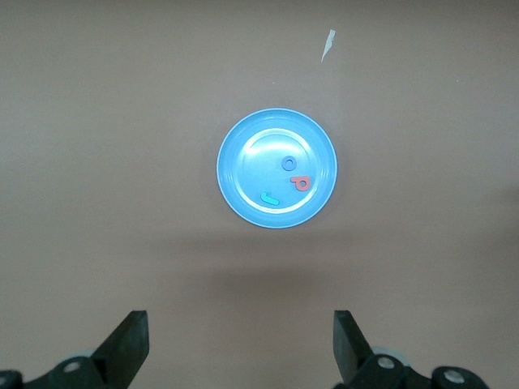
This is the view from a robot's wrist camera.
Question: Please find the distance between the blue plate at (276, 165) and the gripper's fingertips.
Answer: 394mm

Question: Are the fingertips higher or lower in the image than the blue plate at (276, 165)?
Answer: lower

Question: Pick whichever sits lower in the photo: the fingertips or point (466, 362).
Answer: point (466, 362)

